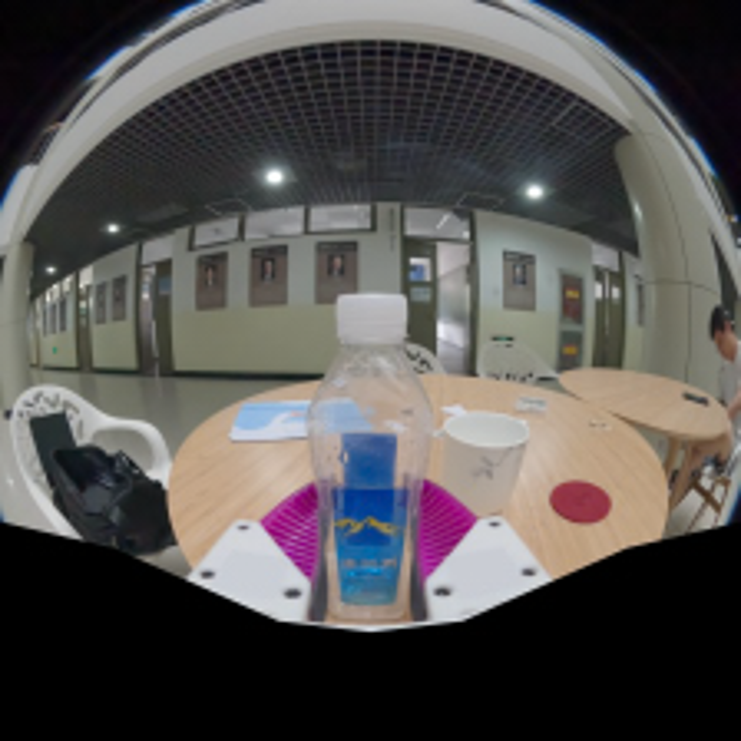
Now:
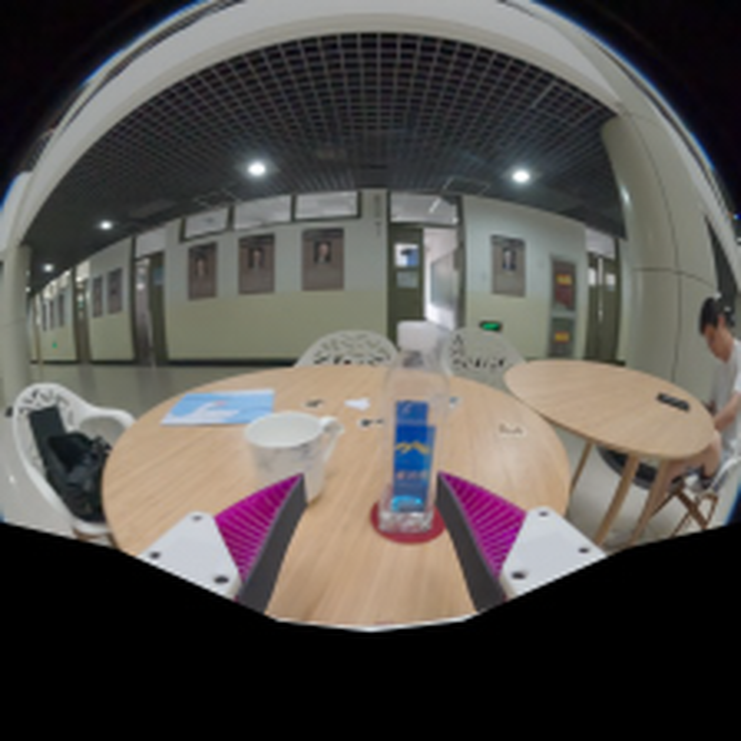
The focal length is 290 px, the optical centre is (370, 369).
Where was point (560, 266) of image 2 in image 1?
[568, 280]
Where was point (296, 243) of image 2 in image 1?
[309, 255]
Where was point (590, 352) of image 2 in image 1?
[600, 366]
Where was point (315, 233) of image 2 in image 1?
[329, 245]
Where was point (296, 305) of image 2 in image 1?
[307, 320]
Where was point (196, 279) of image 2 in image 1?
[205, 289]
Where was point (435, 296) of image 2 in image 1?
[449, 312]
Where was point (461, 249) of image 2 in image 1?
[473, 264]
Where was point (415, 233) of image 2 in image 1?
[428, 247]
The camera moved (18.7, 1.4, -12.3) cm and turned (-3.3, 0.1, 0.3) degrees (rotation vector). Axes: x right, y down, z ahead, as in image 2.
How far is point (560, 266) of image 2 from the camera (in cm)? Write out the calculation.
Same point in image 1: (568, 280)
Lens distortion: too large to triangulate
Estimated depth: about 402.0 cm
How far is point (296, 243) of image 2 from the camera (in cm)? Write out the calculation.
Same point in image 1: (309, 255)
Lens distortion: too large to triangulate
Estimated depth: about 374.5 cm
